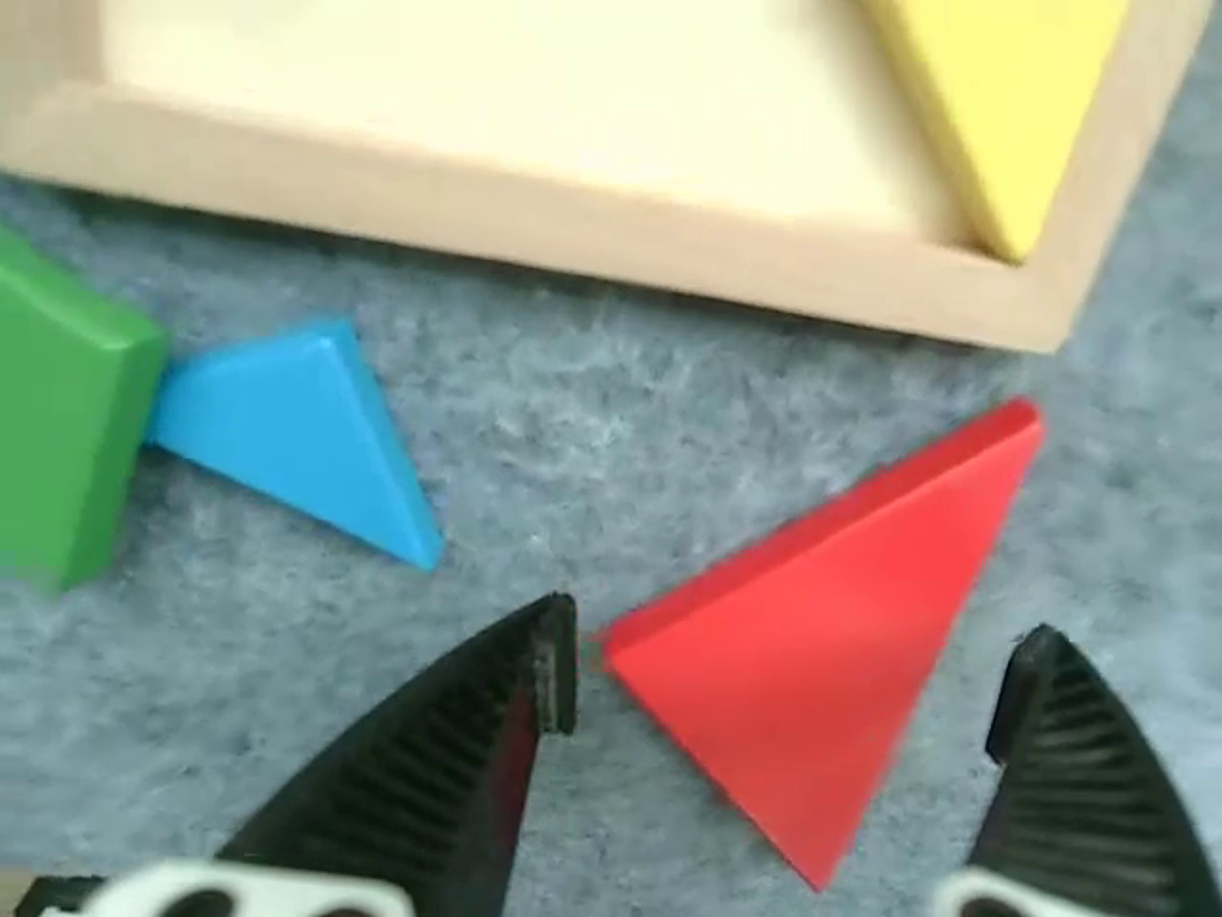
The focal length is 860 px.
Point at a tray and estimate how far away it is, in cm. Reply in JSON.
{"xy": [573, 218], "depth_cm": 9.3}
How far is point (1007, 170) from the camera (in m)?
0.092
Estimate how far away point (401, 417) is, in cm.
11.3
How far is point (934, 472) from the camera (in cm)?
11.0
